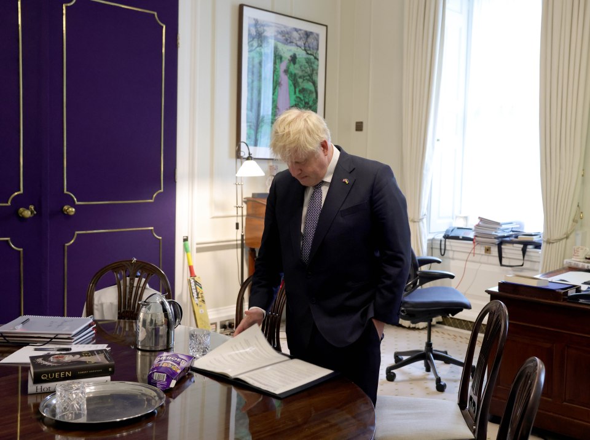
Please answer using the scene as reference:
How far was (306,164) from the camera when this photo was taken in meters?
1.98

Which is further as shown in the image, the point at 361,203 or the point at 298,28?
the point at 298,28

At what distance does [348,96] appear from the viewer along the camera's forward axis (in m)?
5.46

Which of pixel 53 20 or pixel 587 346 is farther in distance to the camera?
pixel 53 20

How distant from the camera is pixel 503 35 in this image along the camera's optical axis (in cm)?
466

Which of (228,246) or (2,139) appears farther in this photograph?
(228,246)

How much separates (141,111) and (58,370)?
8.99 ft

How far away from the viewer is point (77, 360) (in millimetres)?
1644

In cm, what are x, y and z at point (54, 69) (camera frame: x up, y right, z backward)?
(91, -146, -359)

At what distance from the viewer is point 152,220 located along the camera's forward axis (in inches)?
163

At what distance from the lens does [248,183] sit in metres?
4.80

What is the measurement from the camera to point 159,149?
4.15m

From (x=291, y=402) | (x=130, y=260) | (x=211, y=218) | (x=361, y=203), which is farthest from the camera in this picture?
(x=211, y=218)

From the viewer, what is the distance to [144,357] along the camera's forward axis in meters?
1.87

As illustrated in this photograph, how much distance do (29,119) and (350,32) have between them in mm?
3009

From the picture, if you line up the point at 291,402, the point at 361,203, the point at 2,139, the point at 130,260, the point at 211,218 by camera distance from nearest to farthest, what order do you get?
the point at 291,402, the point at 361,203, the point at 130,260, the point at 2,139, the point at 211,218

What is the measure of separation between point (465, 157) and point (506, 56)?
2.82 feet

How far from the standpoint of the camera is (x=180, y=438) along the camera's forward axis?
51.3 inches

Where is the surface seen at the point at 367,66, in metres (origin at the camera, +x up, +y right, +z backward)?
(1.38, 0.65, -5.32)

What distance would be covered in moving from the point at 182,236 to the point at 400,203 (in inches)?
102

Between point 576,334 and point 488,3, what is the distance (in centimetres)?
300

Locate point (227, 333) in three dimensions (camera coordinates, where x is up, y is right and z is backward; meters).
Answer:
(-0.89, -0.53, -4.64)

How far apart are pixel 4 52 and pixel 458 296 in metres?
3.09
